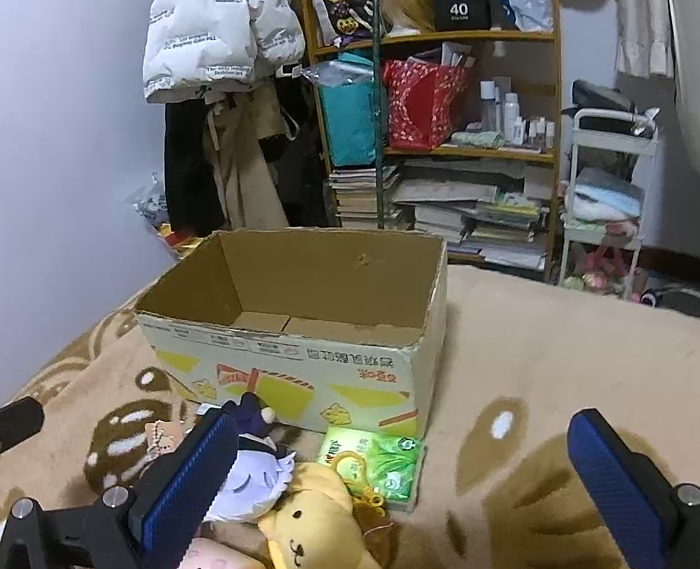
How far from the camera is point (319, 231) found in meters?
0.37

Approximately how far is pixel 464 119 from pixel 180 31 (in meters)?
0.84

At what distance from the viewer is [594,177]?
0.82m

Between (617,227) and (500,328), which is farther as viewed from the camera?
(617,227)

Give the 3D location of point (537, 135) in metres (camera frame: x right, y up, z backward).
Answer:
(0.498, 0.414, -0.927)

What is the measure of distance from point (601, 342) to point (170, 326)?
40.2 centimetres

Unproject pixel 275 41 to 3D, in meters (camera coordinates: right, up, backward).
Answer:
(-0.222, 0.658, -0.912)

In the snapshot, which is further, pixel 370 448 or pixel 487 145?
pixel 487 145

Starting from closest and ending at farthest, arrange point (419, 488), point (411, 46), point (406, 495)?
point (406, 495) → point (419, 488) → point (411, 46)

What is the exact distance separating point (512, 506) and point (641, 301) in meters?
1.02

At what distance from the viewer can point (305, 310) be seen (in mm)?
427

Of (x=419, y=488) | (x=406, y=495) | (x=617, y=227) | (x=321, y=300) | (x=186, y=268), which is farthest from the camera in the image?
(x=617, y=227)

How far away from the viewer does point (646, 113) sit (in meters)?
0.59

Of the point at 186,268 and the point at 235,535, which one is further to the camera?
the point at 186,268

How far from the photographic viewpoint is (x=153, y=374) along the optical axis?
15.60 inches

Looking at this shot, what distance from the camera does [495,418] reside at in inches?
11.60

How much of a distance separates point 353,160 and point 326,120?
0.14 m

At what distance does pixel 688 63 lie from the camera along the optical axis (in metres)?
0.51

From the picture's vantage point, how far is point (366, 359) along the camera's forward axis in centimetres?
23.8

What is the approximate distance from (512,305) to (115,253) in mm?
1286

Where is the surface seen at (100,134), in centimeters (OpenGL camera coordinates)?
(-84.9, 49.6, -105.0)

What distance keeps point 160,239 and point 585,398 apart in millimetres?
1416

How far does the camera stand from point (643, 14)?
1.980 feet
